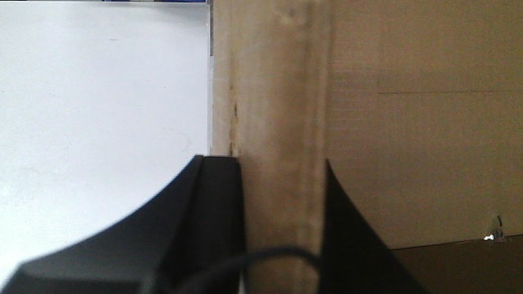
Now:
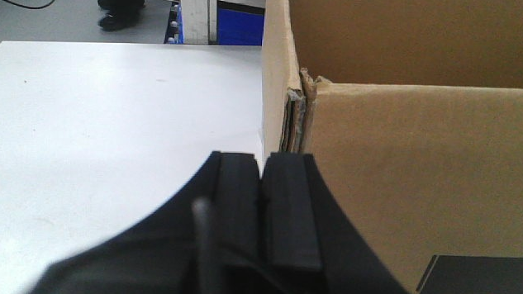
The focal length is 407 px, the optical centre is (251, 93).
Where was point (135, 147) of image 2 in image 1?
[96, 104]
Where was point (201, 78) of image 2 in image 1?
[149, 36]
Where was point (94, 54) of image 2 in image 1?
[44, 13]
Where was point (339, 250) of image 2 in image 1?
on the gripper
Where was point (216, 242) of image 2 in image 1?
on the gripper
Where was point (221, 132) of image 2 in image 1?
[171, 87]
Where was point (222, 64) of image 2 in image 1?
[168, 22]
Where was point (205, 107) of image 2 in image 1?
[155, 64]
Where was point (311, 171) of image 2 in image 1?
on the gripper
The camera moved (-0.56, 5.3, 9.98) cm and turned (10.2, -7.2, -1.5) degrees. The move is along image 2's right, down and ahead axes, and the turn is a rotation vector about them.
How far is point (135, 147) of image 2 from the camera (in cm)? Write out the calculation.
Match in image 1: (96, 104)
Lens distortion: small
With the camera's turn undone = (96, 104) rotated by (-10.2, 7.2, 1.5) degrees = (149, 172)
Parallax in y = 172 - 147 = 25 px
Pixels from centre = 172 - 93 = 79 px
Depth = (focal length * move down - pixels from centre * move ahead) / parallax = (407 * 5.3 - 79 * 9.98) / 25 = (2157.1 - 788.42) / 25 = 1368.68 / 25 = 54.7 cm
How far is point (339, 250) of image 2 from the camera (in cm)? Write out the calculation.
Match in image 1: it moves with the camera, so can't triangulate
Depth: about 7.4 cm
